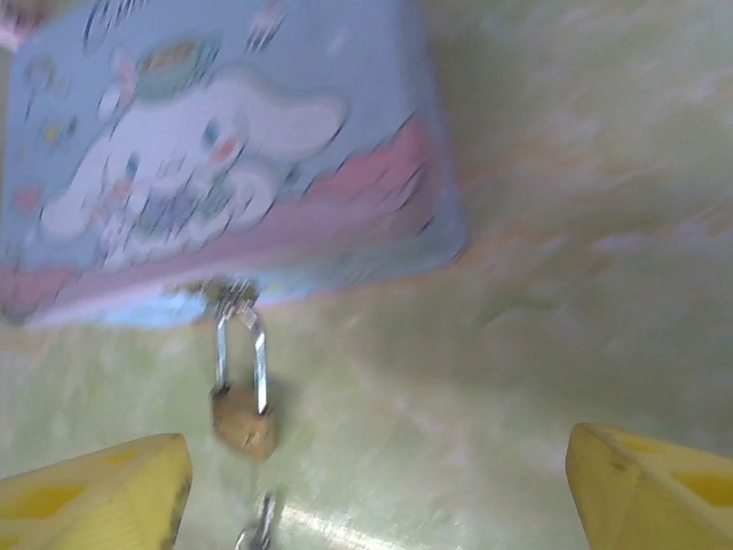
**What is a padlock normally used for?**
It is used to keep something locked shut.

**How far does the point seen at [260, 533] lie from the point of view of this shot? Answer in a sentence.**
The point seen at [260, 533] sits about 19.5 cm away.

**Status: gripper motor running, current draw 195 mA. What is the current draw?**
The current draw is 195 mA.

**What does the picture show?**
A blurry view of a pastel box with a white cartoon character on it, a padlock hanging from its front, and yellow gripper fingers at the bottom edges.

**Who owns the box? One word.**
Unknown

